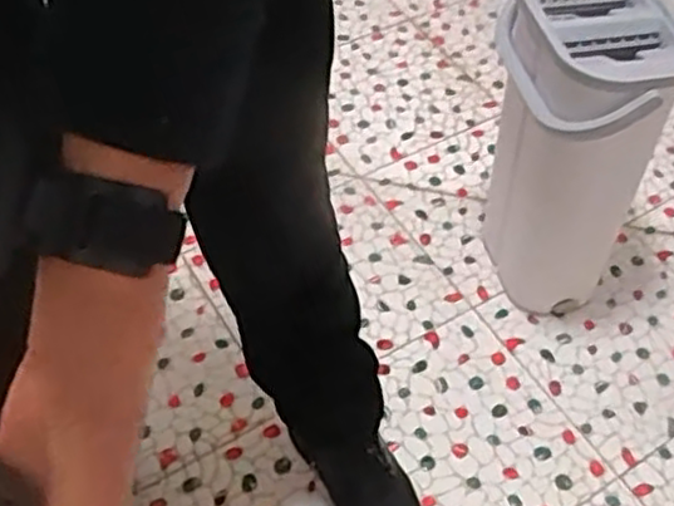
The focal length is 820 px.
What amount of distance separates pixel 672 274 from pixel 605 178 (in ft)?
1.118

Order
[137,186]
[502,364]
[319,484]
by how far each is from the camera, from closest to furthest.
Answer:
[137,186]
[319,484]
[502,364]

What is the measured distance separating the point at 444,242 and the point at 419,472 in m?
0.367

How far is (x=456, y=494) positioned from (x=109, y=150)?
0.737 meters

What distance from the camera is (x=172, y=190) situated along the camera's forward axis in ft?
1.162

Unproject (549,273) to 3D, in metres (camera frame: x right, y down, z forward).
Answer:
(0.283, 0.027, 1.070)

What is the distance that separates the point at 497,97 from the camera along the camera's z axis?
1.394 meters

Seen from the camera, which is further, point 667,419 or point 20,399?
point 667,419

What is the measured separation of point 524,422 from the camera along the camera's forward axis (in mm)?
1027

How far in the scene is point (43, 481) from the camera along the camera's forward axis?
0.367 m

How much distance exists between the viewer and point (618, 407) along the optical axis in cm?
103.7

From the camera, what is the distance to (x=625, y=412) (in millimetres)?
1032

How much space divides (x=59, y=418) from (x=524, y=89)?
2.262ft

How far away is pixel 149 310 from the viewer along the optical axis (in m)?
0.352

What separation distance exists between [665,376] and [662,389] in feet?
0.078

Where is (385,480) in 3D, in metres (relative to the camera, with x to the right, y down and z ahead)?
(0.056, 0.253, 0.919)

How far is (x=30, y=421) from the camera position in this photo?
36.4 cm

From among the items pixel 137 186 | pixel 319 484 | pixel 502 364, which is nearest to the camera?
pixel 137 186

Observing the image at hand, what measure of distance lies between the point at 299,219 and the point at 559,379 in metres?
0.553

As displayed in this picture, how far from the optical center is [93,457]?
1.137 ft

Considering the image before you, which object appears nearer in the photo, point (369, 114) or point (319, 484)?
point (319, 484)

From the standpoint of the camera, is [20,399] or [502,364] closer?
[20,399]

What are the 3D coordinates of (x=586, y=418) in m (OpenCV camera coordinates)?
(0.322, 0.214, 1.031)
